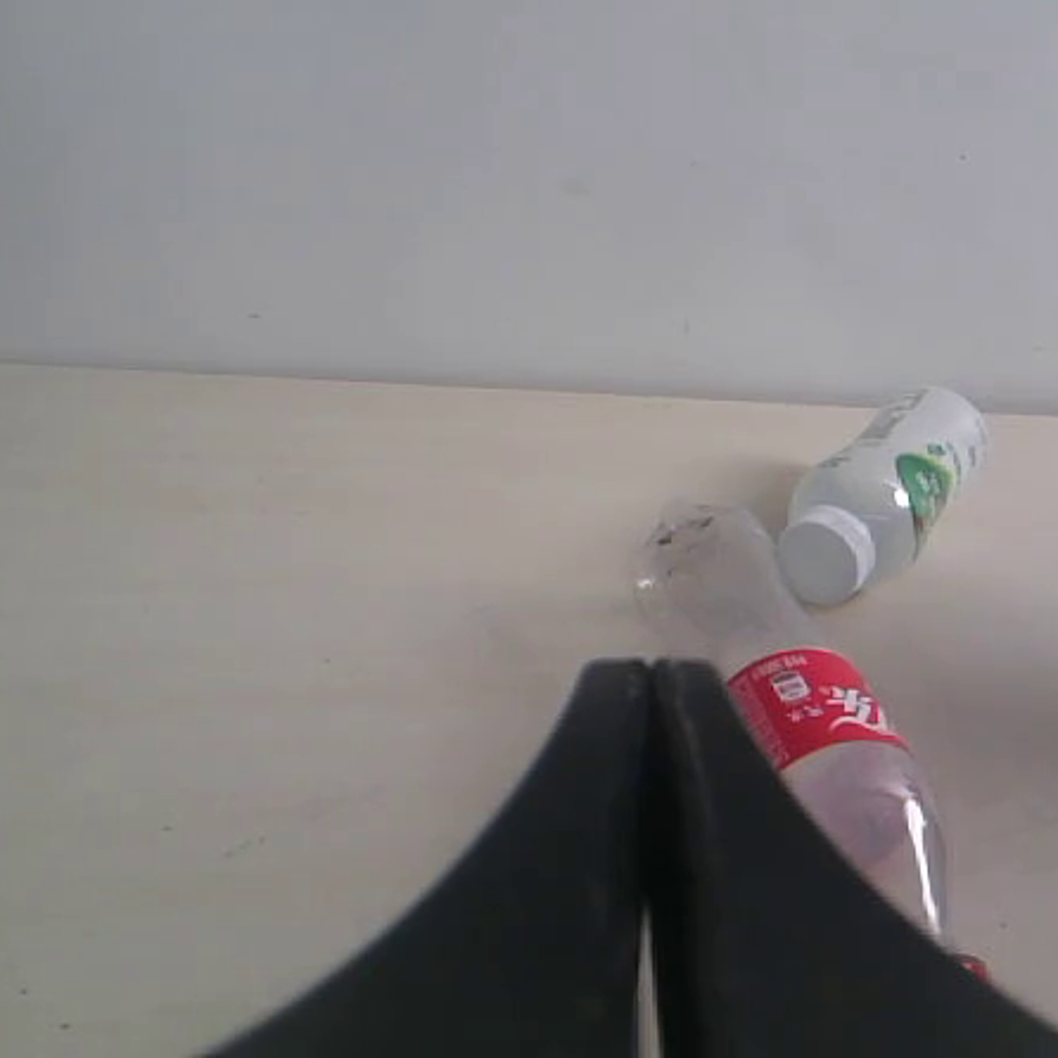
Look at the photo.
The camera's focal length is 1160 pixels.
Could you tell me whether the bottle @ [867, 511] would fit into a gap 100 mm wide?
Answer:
Yes
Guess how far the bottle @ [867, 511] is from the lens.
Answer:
52.7 cm
